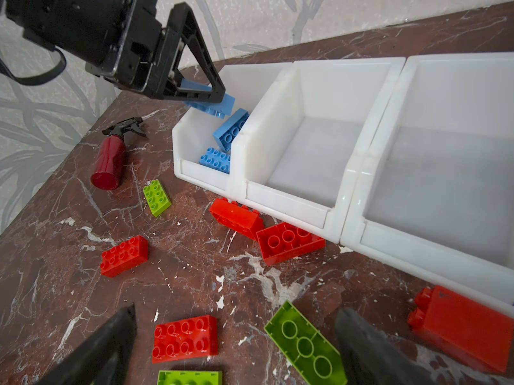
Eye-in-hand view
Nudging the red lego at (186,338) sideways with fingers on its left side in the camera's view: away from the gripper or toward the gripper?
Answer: Toward the gripper.
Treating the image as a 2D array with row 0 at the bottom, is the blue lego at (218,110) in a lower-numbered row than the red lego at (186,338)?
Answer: No.
